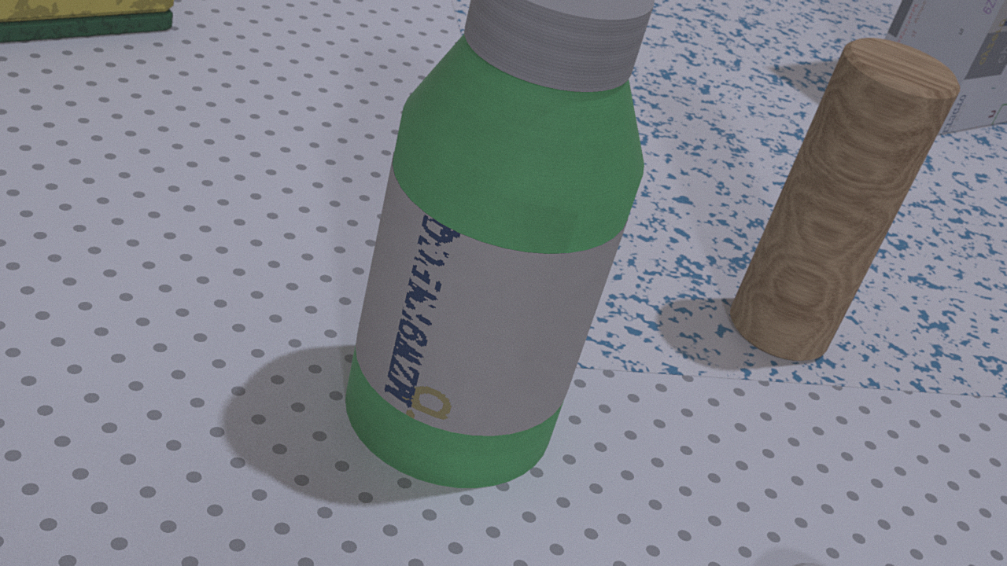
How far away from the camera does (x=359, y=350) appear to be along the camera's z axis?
23.4 centimetres

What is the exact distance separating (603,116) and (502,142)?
0.018 meters

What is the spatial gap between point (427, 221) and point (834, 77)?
0.112m

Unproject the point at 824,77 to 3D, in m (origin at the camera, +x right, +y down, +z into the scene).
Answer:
(0.124, -0.079, 0.450)

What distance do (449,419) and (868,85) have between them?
11.7 centimetres

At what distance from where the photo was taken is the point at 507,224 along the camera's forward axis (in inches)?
7.74

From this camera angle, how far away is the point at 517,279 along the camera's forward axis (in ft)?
0.667

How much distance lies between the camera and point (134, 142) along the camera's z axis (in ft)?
1.005

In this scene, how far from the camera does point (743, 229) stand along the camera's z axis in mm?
342

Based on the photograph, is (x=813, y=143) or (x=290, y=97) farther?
(x=290, y=97)

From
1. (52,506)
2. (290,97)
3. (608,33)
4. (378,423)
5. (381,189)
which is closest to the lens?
(608,33)

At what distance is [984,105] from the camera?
0.436 metres

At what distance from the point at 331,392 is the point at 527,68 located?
3.64 inches

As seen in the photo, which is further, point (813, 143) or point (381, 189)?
point (381, 189)

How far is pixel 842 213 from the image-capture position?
0.880 feet

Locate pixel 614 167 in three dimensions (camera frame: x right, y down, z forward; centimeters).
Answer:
(1.9, -2.0, 20.0)

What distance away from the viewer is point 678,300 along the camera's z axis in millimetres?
305
